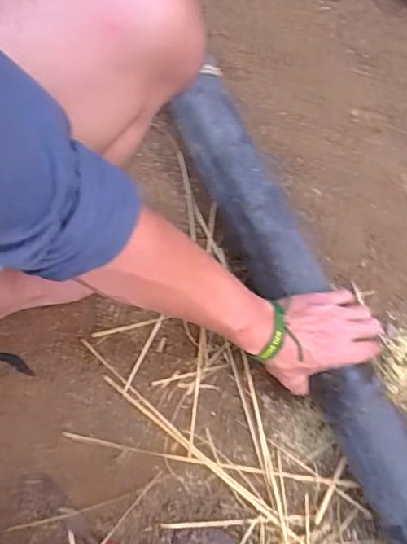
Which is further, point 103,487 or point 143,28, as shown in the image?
point 103,487

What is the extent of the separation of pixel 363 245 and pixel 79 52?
0.430m

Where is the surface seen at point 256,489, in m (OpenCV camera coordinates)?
(0.066, 0.252, 0.583)

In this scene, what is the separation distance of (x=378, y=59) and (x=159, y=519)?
0.666 metres

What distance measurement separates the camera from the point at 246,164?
601 mm

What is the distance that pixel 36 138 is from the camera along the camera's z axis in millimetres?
308

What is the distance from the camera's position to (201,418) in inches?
24.23

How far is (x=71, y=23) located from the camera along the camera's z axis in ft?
1.094

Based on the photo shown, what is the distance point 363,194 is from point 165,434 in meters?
0.398

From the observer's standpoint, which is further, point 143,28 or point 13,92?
point 143,28

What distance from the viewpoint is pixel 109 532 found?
0.599 m

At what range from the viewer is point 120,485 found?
0.612m

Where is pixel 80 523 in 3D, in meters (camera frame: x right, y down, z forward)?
(-0.135, 0.288, 0.609)

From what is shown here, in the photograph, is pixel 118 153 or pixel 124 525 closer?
pixel 118 153

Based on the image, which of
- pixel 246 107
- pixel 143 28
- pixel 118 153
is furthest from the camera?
pixel 246 107

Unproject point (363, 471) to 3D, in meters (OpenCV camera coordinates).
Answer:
(0.174, 0.213, 0.517)

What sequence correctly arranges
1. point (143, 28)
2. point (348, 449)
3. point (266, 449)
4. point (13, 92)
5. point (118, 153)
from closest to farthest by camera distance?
point (13, 92) → point (143, 28) → point (118, 153) → point (348, 449) → point (266, 449)

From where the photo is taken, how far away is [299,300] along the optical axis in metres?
0.525

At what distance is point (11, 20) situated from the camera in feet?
1.111

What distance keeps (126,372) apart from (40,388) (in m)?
0.108

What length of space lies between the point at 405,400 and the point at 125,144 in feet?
1.458

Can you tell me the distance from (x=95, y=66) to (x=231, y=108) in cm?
31.3

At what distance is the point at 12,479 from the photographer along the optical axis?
64.0 cm
